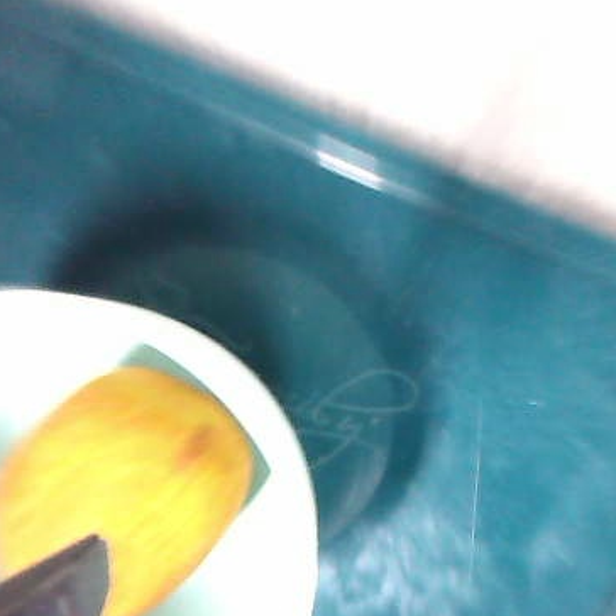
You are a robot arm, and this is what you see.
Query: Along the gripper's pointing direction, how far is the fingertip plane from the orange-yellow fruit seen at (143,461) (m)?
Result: approx. 0.054 meters
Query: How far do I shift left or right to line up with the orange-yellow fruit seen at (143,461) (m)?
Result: left: 0.058 meters
